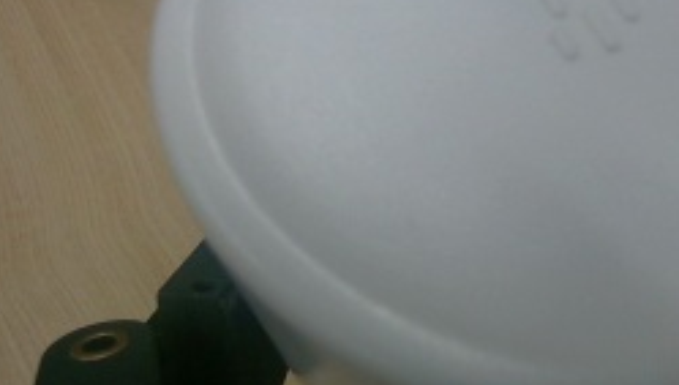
The difference in camera distance, the surface at (x=28, y=102) minus the surface at (x=88, y=260), is 32 mm.
From where the picture was taken, the surface at (x=55, y=181) is about 210 mm away.
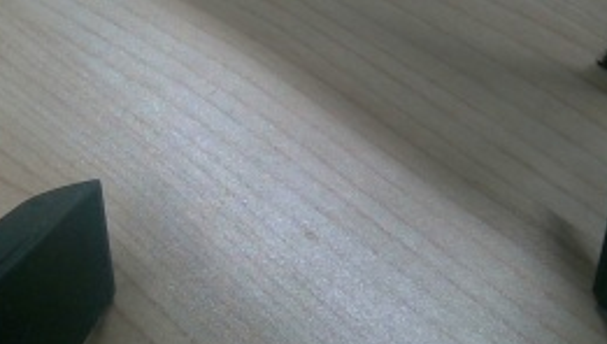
From where the picture was taken, the surface at (x=526, y=17) is about 123 mm away.
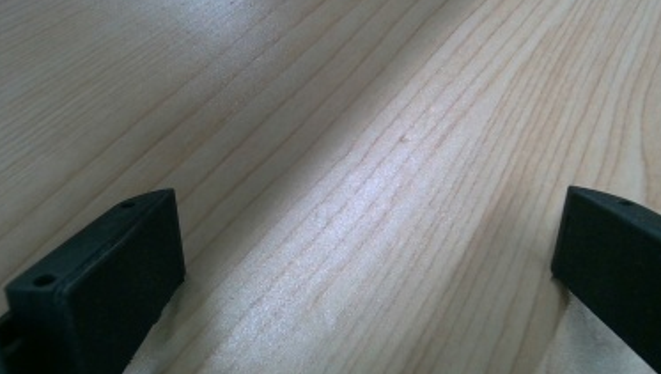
From where the picture was taken, the surface at (x=442, y=77) is about 151 mm away.
